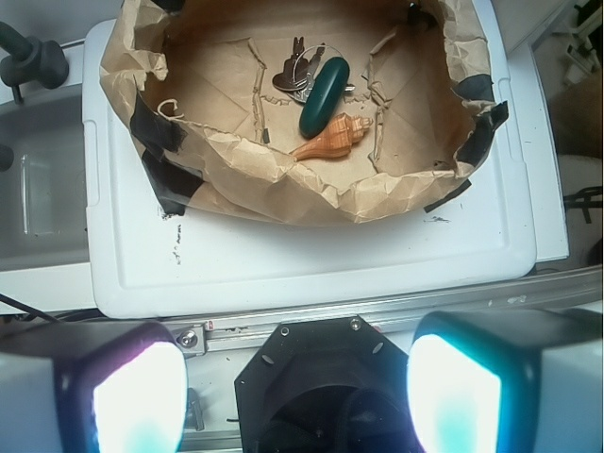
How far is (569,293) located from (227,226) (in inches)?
13.36

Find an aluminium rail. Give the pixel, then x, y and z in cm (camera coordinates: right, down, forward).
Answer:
(377, 316), at (8.2, 7.7, 27.9)

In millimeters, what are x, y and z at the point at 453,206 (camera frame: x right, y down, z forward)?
(156, -23, 286)

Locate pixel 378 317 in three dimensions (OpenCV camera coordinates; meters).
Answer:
(0.083, 0.078, 0.279)

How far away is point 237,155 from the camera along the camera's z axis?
0.179 metres

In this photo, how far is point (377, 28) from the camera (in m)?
0.288

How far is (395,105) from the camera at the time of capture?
0.286m

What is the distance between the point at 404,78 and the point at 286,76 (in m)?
0.111

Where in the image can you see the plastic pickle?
(323, 94)

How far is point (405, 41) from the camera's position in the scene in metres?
0.284

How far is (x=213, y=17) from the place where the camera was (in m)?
0.277

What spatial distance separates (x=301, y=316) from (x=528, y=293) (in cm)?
21.8

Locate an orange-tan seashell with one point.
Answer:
(335,139)

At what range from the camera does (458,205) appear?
0.287 meters

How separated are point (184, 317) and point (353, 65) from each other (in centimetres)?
28.3

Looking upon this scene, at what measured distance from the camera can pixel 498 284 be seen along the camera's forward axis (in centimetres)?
28.4

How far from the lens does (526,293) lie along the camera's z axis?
28.2 cm

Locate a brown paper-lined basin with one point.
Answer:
[311,193]
